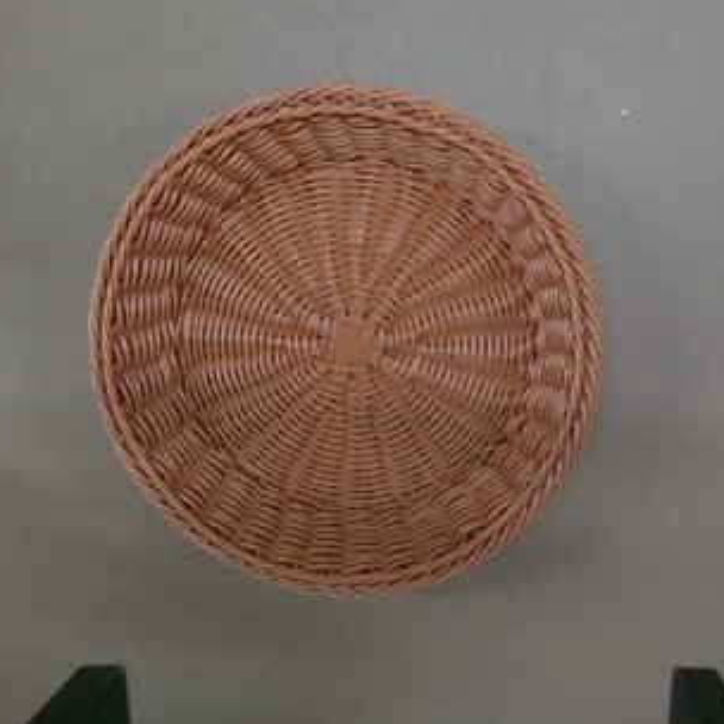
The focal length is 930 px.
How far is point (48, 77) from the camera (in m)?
0.548
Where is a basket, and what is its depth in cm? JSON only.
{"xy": [344, 325], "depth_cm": 56.5}
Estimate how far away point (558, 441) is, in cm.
53.4
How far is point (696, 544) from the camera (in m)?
0.602
